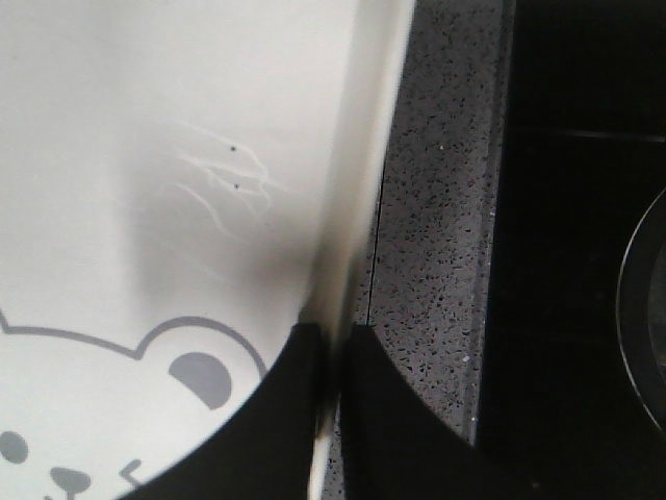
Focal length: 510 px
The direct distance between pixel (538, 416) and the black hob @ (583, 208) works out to 10.6 centimetres.
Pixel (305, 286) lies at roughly 13.5 centimetres from the camera.
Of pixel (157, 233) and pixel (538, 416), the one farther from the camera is pixel (538, 416).
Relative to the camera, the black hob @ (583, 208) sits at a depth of 26.5 centimetres.
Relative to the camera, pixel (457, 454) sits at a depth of 7.0 centimetres.
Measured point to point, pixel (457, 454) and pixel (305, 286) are 7.2 centimetres apart.
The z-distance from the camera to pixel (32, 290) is 14.4 centimetres.
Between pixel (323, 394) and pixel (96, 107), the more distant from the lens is pixel (96, 107).
